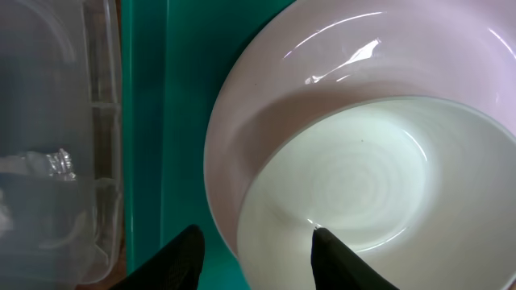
### I'm trying to aim at the teal tray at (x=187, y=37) — tell me the sideways and up/down shift. (Unit: cm) Round it. Reply in plain English.
That's 4 centimetres to the left and 6 centimetres up.

### In the picture from the camera on the wrist, what's the up/down difference between the round pale plate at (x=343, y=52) and the gripper's direction line? (Unit: cm) Round it. Reply in plain English.
Just 6 centimetres up.

### is the round pale plate on the gripper's right side
(Y/N)
Y.

### What's the forward offset of the teal tray from the fingertips along the tool axis? (Unit: cm) Round it. Reply in plain English.
Looks like 7 centimetres.

### How far is the round pale plate in front of your fingers, counting only the gripper's forward direction? (Unit: cm) Round it. Reply in plain English.
Roughly 6 centimetres ahead of the tips.

